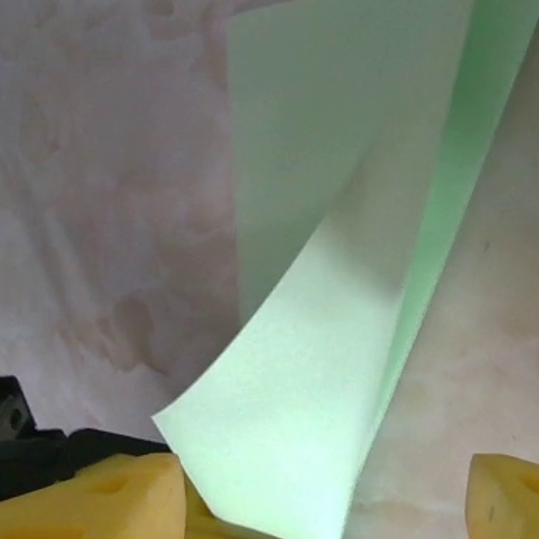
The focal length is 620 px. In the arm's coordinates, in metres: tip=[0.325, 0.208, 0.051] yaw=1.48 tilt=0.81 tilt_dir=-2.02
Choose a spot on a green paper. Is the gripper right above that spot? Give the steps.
Green paper: pixel (369, 92)
Spot straight below the gripper: (468, 401)
Gap right in the picture ≈ -0.025 m
Gap up in the picture ≈ 0.061 m
Picture right, in the arm's axes = (cos(yaw), sin(yaw)) = (cos(1.48), sin(1.48)) = (0.091, 0.996)
Picture up, in the arm's axes = (-sin(yaw), cos(yaw)) = (-0.996, 0.091)
Move = gap right × picture right + gap up × picture up = -0.025 × (0.091, 0.996) + 0.061 × (-0.996, 0.091) = (-0.063, -0.019) m
New position = tip + move = (0.325, 0.208) + (-0.063, -0.019) = (0.262, 0.189) m
Distance to move = √((-0.063)² + (-0.019)²) = 0.066 m
Lined up (within 0.02 m)? 0.066 ≥ 0.02, so no
